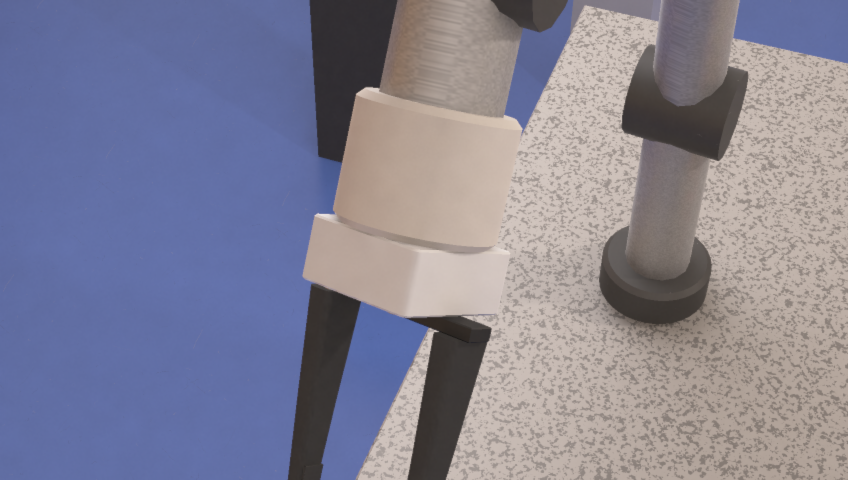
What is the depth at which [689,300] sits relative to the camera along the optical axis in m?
1.131

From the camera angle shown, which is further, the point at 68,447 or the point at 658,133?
the point at 68,447

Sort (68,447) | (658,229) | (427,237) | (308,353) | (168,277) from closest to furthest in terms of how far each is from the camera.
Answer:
(427,237) → (308,353) → (658,229) → (68,447) → (168,277)

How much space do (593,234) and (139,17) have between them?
1.712 meters

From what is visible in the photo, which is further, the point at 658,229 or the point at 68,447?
the point at 68,447

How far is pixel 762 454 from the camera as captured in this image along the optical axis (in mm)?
1060

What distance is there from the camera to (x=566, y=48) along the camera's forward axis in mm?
1390

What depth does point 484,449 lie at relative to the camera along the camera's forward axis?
1.061 metres

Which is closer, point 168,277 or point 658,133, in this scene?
point 658,133

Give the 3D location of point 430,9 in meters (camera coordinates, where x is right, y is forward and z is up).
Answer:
(0.002, 0.544, 0.086)

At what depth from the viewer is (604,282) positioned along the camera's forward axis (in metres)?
1.153

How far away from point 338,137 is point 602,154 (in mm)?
1172

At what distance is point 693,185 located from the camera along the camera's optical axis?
3.489 ft

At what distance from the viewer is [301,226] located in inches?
92.60

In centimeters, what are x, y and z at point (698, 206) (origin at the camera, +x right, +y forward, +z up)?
(20.4, 108.9, 2.5)

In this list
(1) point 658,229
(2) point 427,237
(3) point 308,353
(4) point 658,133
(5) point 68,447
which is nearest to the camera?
(2) point 427,237

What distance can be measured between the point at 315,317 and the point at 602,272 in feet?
1.922

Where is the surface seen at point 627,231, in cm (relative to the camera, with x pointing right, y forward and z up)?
(16.3, 116.9, 0.7)

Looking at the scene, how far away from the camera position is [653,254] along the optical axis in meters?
1.114

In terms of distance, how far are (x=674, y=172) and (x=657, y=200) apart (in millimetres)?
32

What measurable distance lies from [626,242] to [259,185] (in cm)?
133.3

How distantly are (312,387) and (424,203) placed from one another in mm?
105

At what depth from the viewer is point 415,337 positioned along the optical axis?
219.0 centimetres
